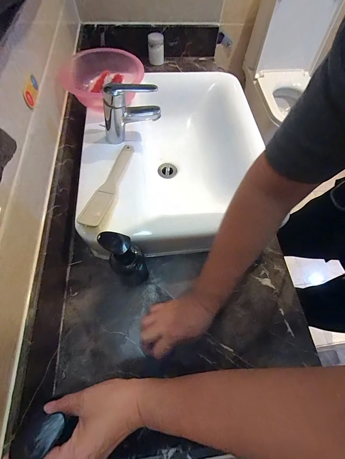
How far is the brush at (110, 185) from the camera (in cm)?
41.6
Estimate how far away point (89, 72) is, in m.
0.504
